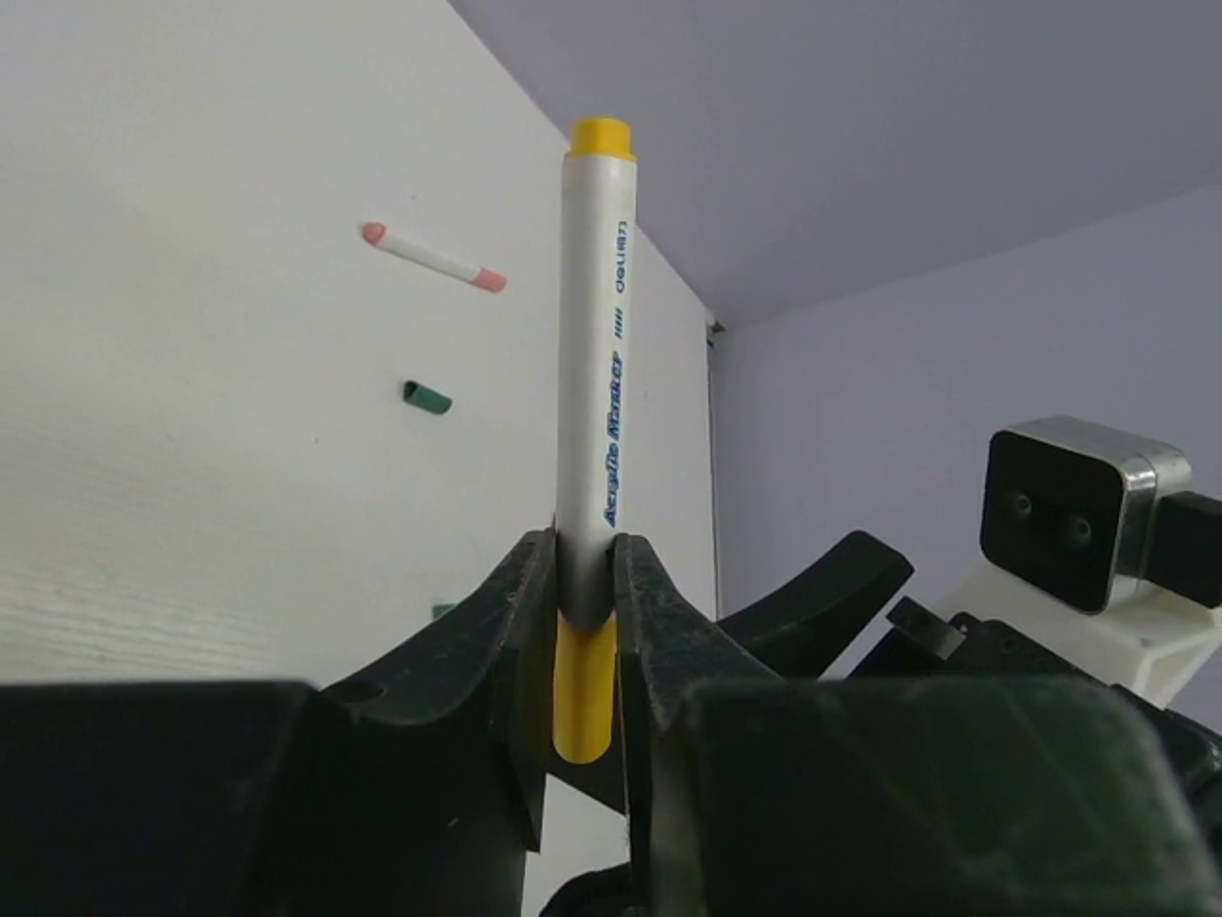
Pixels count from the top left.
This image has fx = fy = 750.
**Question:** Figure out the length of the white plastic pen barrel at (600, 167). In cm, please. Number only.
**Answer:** 12.7

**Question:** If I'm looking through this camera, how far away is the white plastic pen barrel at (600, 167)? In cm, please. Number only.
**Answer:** 13.0

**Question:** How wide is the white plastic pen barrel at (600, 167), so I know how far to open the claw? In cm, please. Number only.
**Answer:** 1.2

